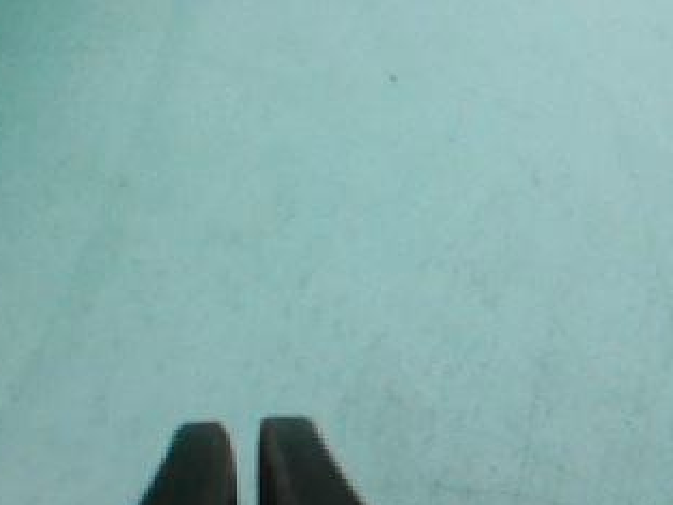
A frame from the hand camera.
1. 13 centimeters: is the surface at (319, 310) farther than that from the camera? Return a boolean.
True
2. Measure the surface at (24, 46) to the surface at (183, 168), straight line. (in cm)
Approx. 5.7 centimeters
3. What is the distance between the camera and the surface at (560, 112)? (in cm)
Approx. 36.3 centimeters
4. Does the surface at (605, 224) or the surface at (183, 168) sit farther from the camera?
The surface at (605, 224)
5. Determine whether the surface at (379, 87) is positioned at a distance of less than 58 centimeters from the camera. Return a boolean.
True
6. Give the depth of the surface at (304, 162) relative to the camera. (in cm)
Approx. 31.6 centimeters
